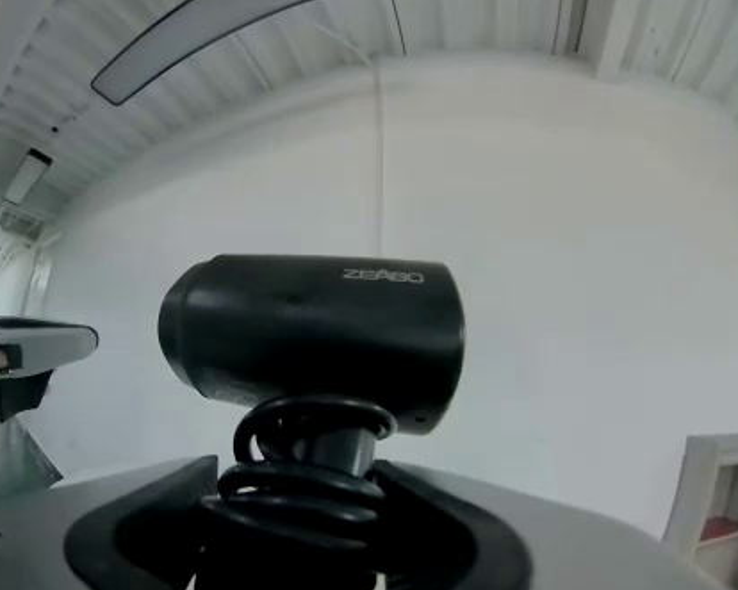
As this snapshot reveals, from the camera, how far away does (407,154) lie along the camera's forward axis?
0.94 m

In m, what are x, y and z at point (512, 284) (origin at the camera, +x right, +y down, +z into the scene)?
(0.401, -0.036, 0.748)

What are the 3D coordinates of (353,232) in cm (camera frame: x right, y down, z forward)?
(-4.5, -20.4, 88.4)

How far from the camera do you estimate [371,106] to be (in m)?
1.06

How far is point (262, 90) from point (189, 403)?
165.8 centimetres

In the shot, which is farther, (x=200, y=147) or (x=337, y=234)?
(x=200, y=147)

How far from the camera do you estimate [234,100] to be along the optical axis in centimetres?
131.7

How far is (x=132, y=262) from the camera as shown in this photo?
111.3 centimetres

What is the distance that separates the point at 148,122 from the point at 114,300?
4.080 ft

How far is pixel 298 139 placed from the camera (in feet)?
3.55

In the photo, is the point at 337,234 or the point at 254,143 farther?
the point at 254,143

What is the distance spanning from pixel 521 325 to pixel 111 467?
1820mm

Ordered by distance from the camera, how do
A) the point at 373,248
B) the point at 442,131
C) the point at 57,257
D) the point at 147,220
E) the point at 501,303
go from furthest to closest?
the point at 57,257 → the point at 147,220 → the point at 442,131 → the point at 373,248 → the point at 501,303

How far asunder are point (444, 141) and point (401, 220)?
0.36m

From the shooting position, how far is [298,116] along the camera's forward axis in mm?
1135

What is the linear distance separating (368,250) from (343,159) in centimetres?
40.9

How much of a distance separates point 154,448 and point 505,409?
4.205ft

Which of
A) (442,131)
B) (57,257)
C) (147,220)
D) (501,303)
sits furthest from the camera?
(57,257)

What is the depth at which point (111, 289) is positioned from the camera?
110.2 cm

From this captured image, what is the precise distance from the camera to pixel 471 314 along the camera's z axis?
2.437 ft

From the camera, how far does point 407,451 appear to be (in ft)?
2.15

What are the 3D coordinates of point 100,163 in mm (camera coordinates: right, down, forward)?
(-2124, -1231, 1476)
